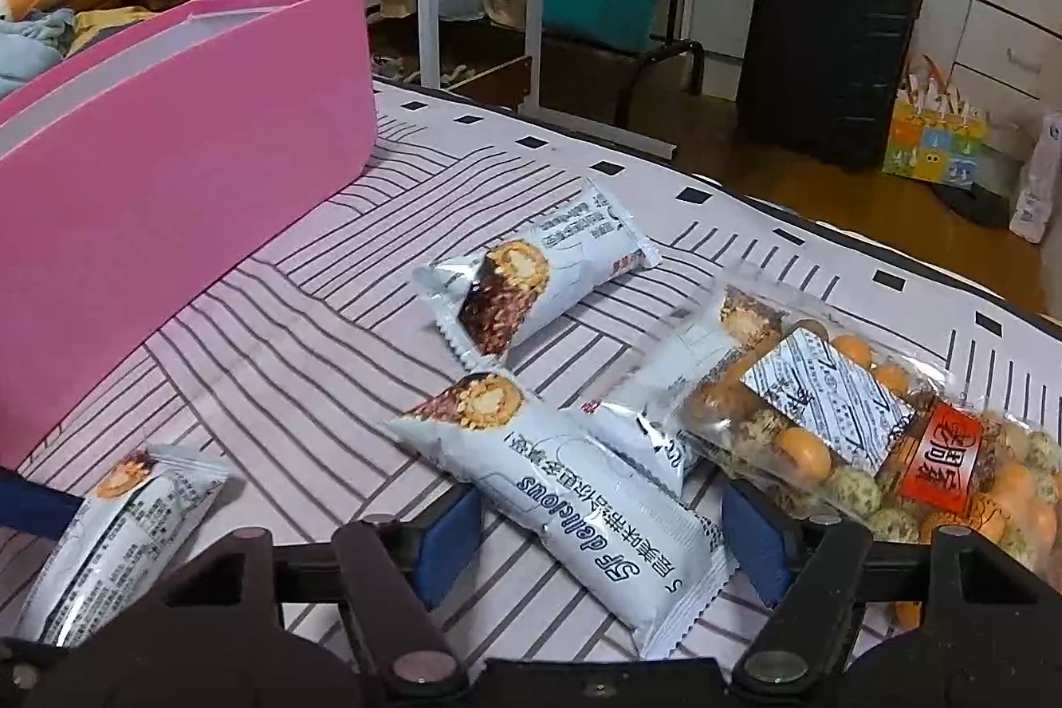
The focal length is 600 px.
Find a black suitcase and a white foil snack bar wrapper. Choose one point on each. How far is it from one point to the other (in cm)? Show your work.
Black suitcase: at (835, 4), depth: about 103.3 cm
White foil snack bar wrapper: at (654, 561), depth: about 14.1 cm
Difference in the image plane: about 95.1 cm
Depth difference = 103.3 - 14.1 = 89.2 cm
Total distance = sqrt(difference in the image plane^2 + depth difference^2) = sqrt(95.1^2 + 89.2^2) = 130.4 cm
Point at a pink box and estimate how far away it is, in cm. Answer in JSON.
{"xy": [149, 162], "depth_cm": 18.2}
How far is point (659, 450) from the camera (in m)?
0.167
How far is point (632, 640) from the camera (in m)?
0.141
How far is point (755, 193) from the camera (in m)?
1.178
